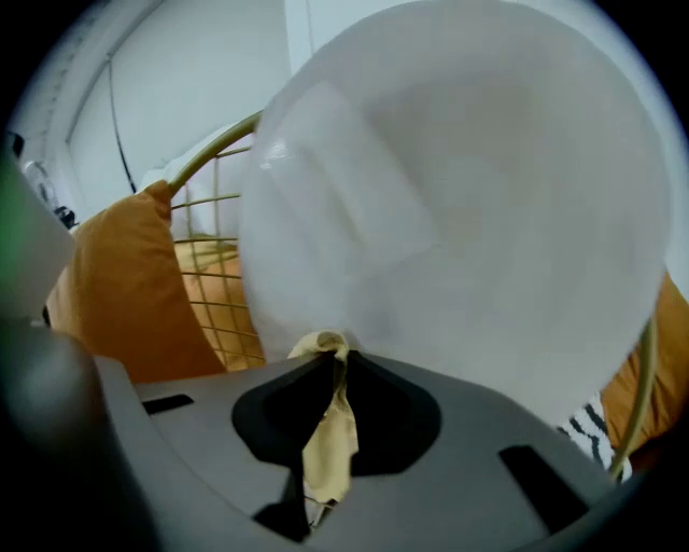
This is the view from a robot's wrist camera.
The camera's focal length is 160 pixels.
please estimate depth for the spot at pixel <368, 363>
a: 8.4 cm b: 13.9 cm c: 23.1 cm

a

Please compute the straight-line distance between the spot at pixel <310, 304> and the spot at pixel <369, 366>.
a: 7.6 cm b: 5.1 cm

a

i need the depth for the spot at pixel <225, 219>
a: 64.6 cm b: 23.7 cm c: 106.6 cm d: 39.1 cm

b

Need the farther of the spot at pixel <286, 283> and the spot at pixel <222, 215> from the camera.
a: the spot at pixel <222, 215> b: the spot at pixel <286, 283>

a

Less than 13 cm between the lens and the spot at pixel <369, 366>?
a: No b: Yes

b

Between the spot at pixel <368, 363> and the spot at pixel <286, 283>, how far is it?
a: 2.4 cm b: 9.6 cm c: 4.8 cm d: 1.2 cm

b

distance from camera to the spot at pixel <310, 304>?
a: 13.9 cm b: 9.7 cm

a

